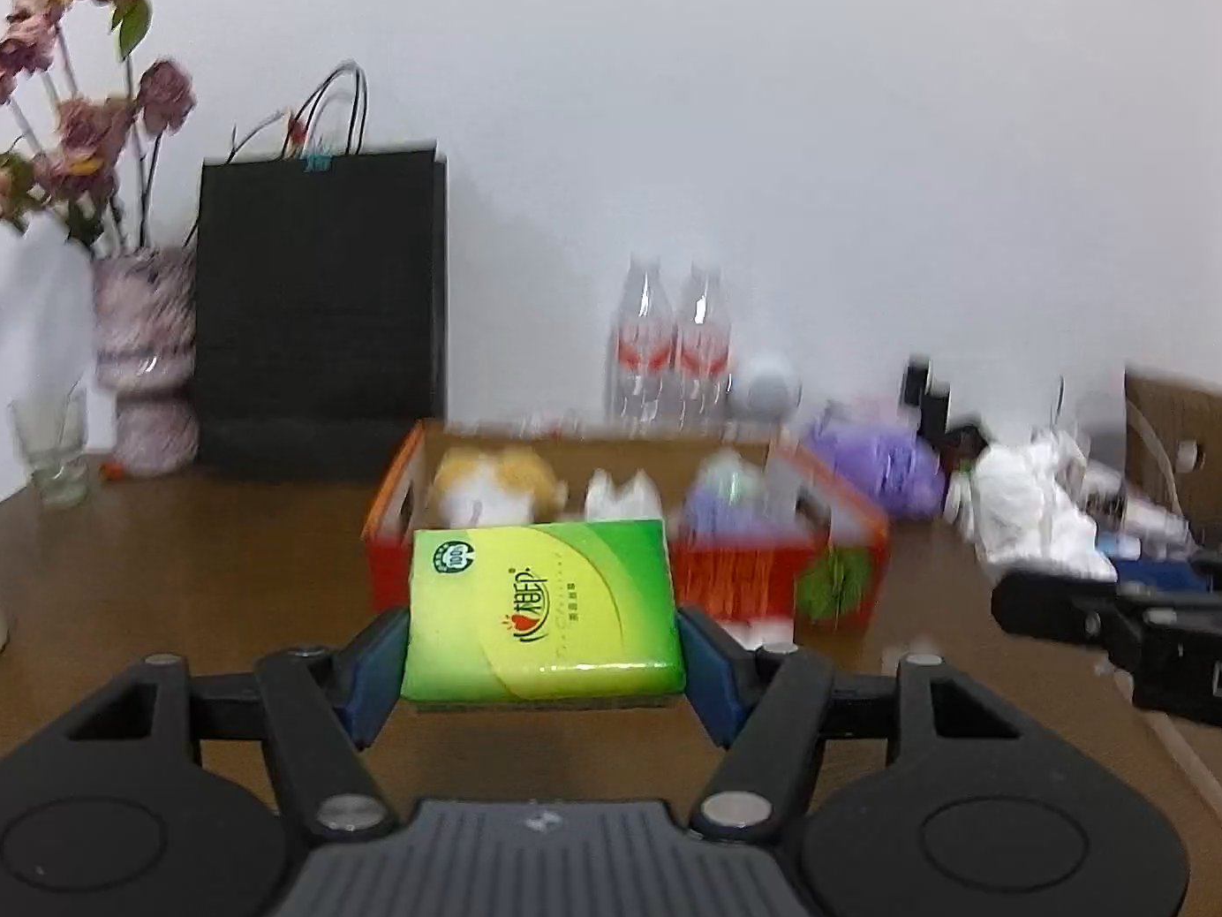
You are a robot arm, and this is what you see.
Is the green tissue pack at 541,608 positioned on the right or on the left of the orange cardboard box at 762,581, as seen in the image?
Options: right | left
Answer:
left
which direction does the yellow-white plush toy at 497,480 need to be dragged to reach the orange cardboard box at 762,581, right or left?
Options: left | right
Answer:
right
Is the green tissue pack at 541,608 wider than what fits between fingers that open to 10 centimetres?
Options: Yes | No
Answer:
No
The green tissue pack at 541,608 is the target. Does the orange cardboard box at 762,581 need to go farther from the camera or closer to it to reach it? Answer with one word.
Options: closer | farther
Answer:
closer
